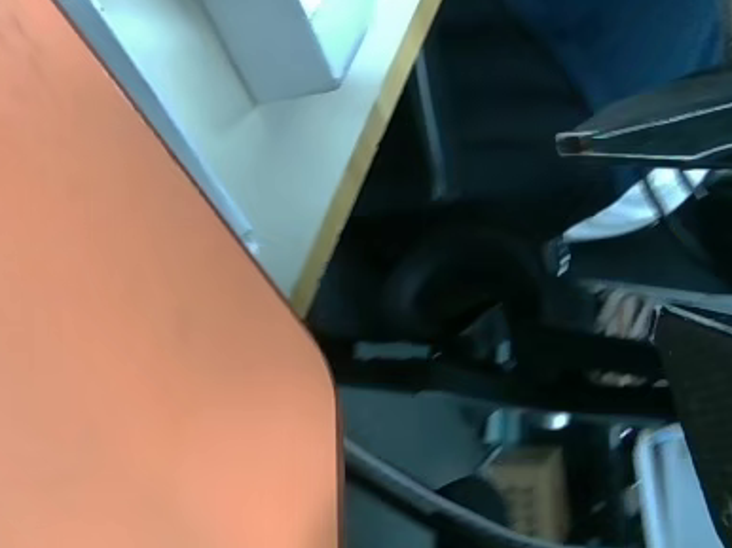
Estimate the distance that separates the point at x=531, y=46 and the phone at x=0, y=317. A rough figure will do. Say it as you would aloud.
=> seven hundred ninety-two millimetres
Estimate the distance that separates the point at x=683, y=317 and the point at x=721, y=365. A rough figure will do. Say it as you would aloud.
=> ten millimetres
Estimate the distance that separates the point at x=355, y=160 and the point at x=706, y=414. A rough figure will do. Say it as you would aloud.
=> one hundred ninety-four millimetres
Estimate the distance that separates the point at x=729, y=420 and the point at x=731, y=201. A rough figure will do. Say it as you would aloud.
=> two hundred sixty-seven millimetres
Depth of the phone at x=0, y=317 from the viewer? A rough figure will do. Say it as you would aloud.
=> one hundred four millimetres
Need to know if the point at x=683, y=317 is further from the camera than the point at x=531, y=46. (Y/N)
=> N
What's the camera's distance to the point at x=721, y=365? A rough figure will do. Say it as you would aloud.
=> eighty-nine millimetres
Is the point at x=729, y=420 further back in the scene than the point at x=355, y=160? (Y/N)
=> N
